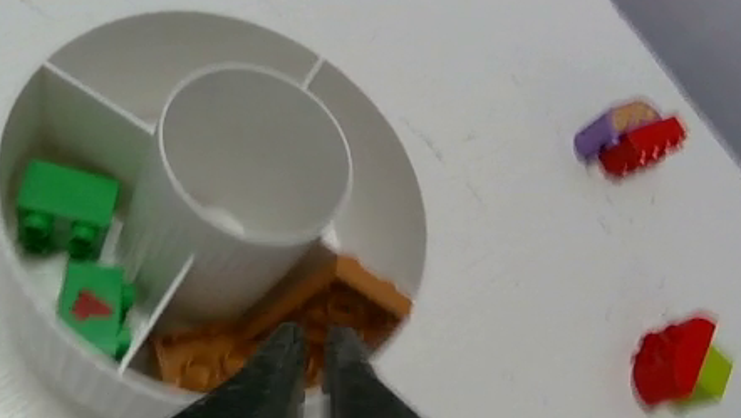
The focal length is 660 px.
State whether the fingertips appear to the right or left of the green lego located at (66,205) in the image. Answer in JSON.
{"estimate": "right"}
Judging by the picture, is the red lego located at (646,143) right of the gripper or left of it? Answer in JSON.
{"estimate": "right"}
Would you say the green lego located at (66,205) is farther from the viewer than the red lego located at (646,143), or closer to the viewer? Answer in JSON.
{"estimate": "closer"}
